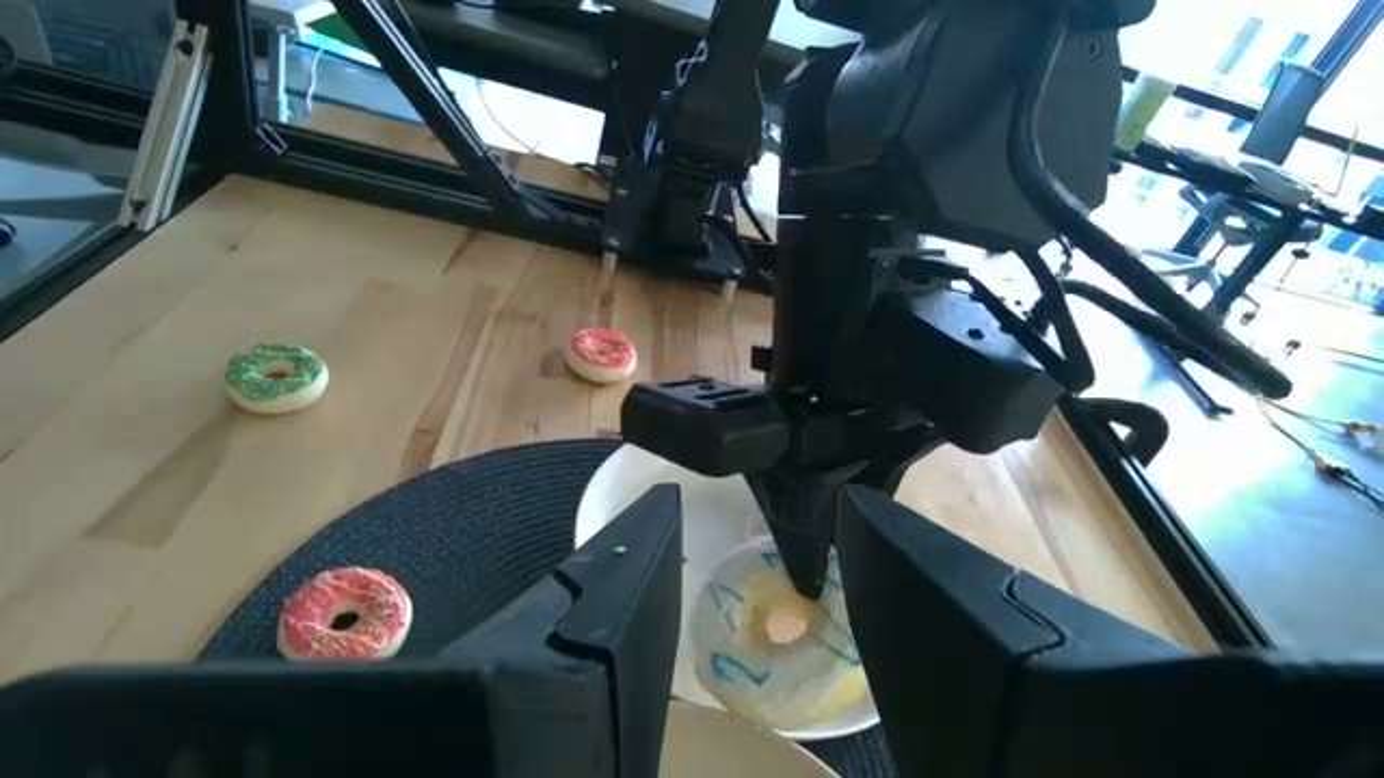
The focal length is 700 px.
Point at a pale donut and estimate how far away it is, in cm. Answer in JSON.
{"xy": [781, 671], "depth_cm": 30.3}
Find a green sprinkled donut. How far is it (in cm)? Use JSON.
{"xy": [275, 374], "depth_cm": 38.5}
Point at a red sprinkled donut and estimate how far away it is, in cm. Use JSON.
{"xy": [349, 614], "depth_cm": 29.3}
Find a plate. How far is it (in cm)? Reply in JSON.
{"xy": [723, 519], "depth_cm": 40.8}
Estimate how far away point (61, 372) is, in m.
0.364
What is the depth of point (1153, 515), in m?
0.523
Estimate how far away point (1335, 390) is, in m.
3.388
